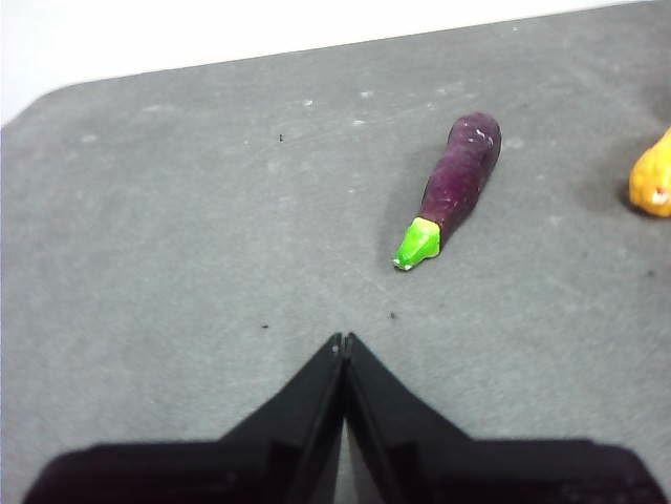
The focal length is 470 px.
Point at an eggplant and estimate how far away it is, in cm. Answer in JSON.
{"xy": [453, 185], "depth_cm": 31.3}
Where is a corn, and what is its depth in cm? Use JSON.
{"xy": [652, 180], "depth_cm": 29.5}
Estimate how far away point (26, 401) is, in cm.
25.1
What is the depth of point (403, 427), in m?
0.082
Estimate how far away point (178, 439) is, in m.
0.224
